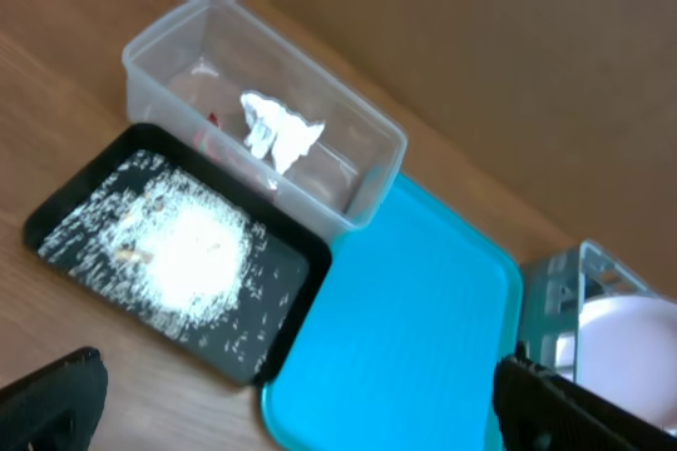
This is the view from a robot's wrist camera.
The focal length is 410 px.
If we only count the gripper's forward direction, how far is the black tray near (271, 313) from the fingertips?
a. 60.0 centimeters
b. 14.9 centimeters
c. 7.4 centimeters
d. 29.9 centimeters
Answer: d
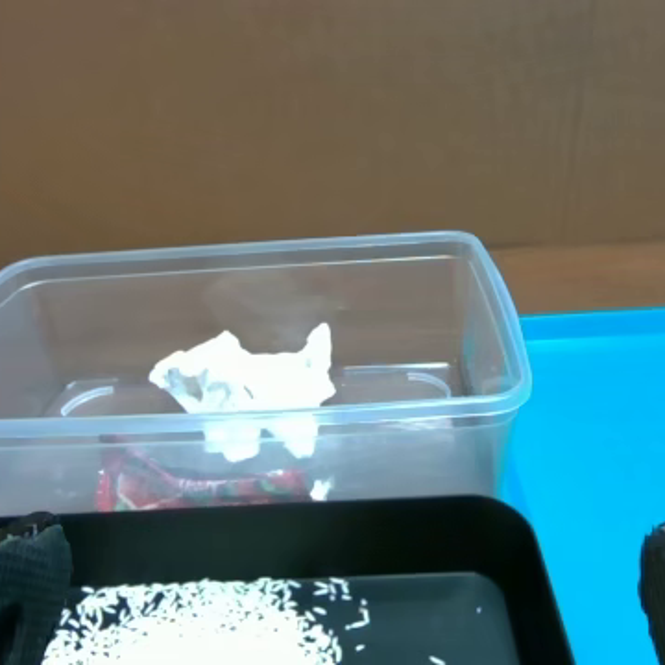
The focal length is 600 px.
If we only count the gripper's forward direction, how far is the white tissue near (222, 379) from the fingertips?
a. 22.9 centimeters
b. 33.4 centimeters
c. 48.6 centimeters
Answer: a
